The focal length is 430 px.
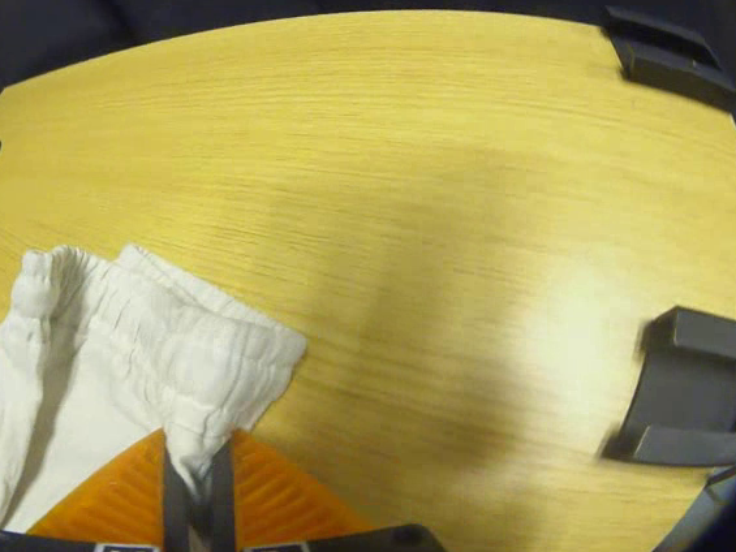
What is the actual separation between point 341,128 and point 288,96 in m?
0.045

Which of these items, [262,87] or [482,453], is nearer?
[482,453]

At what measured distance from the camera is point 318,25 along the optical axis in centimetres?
22.3

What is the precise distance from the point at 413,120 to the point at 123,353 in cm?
17.1

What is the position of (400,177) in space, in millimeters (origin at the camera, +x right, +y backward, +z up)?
(15, -168, 44)

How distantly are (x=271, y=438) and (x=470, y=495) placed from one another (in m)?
0.078

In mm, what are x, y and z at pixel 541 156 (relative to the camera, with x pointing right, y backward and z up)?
(76, -156, 50)

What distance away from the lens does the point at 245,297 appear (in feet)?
0.551

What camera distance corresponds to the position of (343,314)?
157mm

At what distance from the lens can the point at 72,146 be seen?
250 mm

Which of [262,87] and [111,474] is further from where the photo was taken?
[262,87]

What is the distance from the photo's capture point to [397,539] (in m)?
0.073

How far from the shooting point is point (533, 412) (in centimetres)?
13.1

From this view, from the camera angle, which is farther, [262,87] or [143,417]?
[262,87]

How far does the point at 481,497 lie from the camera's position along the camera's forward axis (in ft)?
0.402

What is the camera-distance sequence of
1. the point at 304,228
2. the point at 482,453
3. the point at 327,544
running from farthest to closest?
the point at 304,228 > the point at 482,453 > the point at 327,544

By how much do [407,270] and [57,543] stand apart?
0.143 metres

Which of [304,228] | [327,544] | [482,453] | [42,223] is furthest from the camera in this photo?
[42,223]

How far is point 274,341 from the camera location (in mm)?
143

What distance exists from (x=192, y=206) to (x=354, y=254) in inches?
3.59

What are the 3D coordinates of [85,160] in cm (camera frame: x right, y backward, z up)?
(-19.4, -23.6, 9.6)

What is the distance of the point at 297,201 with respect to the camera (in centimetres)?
17.6

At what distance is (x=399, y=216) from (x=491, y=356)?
6.8 centimetres
